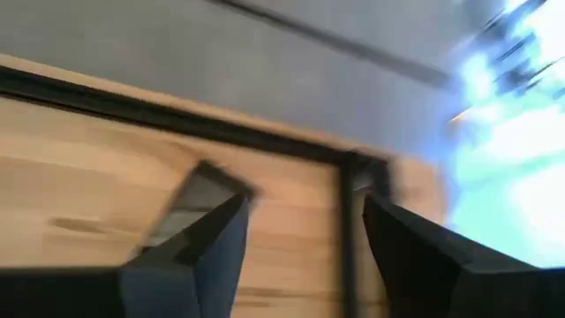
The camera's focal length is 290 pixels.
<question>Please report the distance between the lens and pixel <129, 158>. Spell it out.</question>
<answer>Two hundred seventy-three millimetres</answer>
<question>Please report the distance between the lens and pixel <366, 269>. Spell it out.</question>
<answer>Three hundred seventeen millimetres</answer>
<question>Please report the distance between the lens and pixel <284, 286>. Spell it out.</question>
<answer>Two hundred eighty-three millimetres</answer>
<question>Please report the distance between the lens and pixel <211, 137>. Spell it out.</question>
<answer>Three hundred thirteen millimetres</answer>
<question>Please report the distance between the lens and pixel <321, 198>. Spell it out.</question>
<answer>Three hundred thirty-nine millimetres</answer>
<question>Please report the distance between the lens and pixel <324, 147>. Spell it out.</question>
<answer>Three hundred sixty-two millimetres</answer>
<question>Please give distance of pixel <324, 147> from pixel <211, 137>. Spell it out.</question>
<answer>One hundred forty millimetres</answer>
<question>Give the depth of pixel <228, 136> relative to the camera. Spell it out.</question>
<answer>Three hundred eighteen millimetres</answer>
